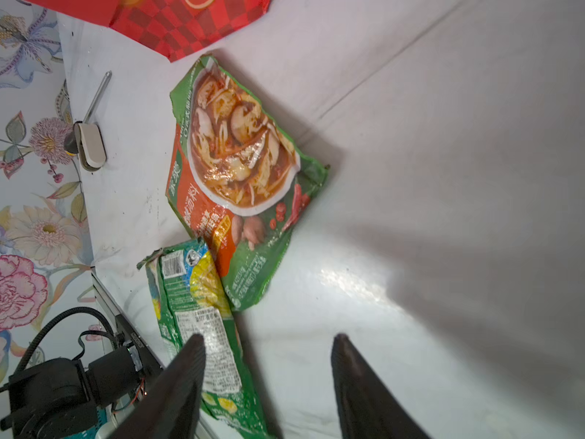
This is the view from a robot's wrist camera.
### is the spot at (324,109) more distant from the lens than the spot at (494,109)
yes

### is the spot at (247,365) more distant from the lens than the spot at (359,292)
yes

### is the spot at (253,352) more distant from the lens than the spot at (538,18)
yes

### need distance the spot at (337,108) to the spot at (538,18)
No need to be exact. Reply in plain English.
Estimated: 6cm.

### Between the spot at (324,109) and the spot at (359,292), how far is it? No need to be exact. Reply in plain English.
About 8cm apart.

